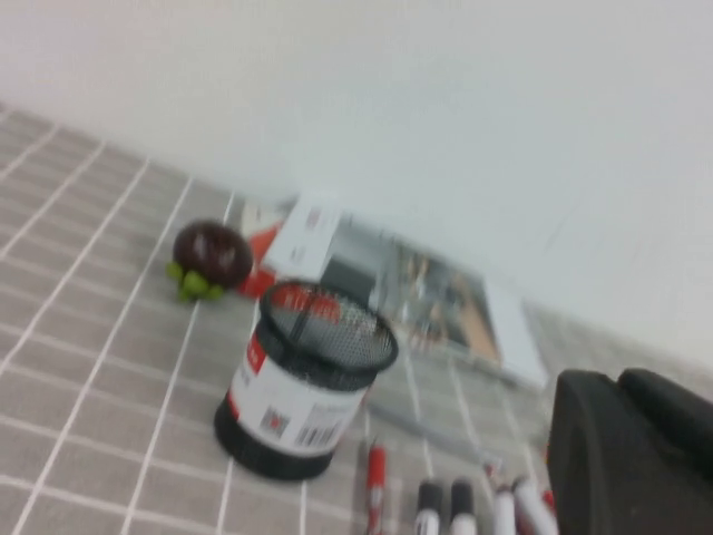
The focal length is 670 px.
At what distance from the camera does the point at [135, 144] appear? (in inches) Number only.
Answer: 29.0
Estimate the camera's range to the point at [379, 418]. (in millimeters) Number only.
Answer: 510
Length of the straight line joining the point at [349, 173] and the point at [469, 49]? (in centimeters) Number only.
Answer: 18.0
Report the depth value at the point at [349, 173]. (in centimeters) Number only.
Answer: 75.2
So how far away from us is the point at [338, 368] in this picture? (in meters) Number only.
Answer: 0.370
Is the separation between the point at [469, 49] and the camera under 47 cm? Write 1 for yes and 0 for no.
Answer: 0
